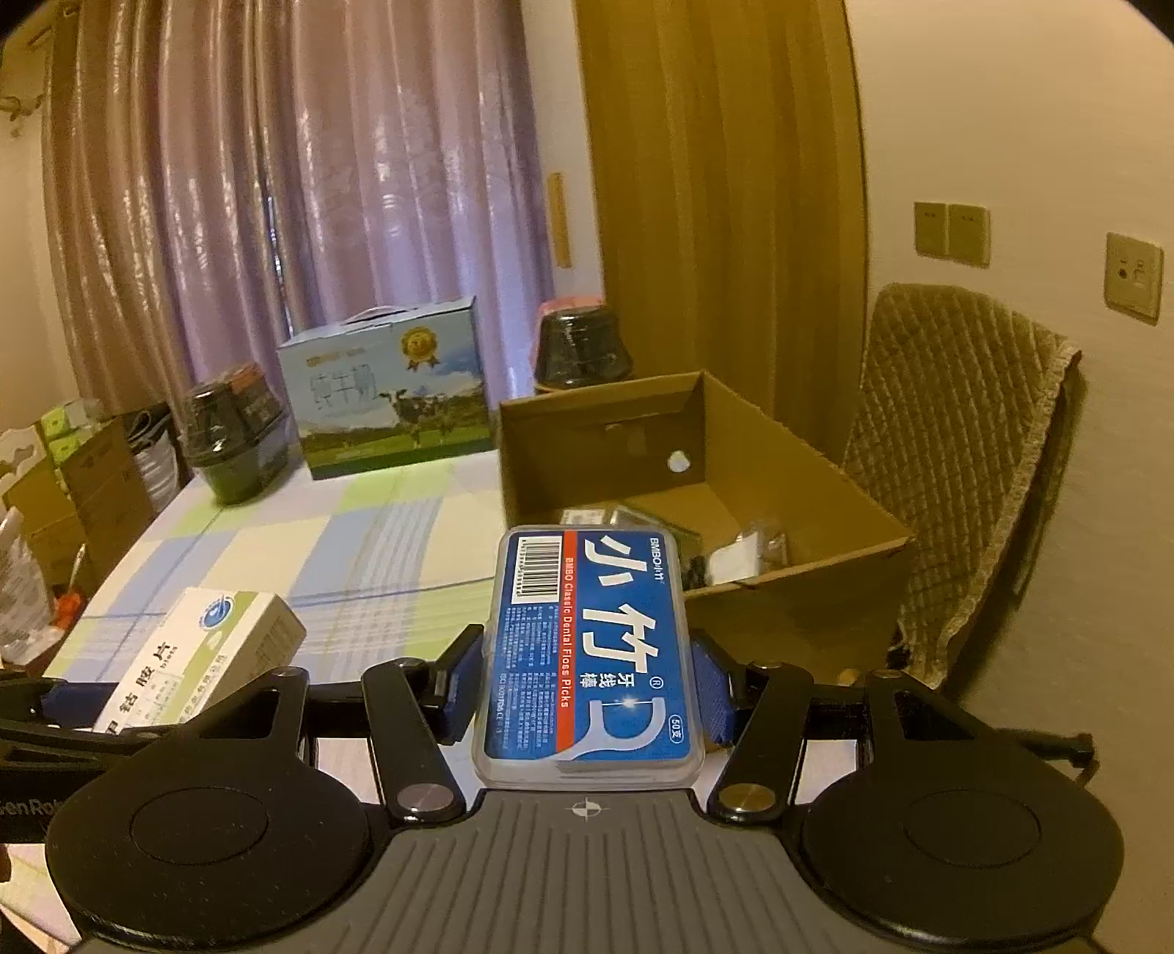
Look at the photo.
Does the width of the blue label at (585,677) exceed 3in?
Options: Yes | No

No

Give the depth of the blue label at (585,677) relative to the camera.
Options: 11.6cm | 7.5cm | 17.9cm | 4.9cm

11.6cm

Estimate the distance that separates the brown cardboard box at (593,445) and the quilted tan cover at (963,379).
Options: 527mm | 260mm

527mm

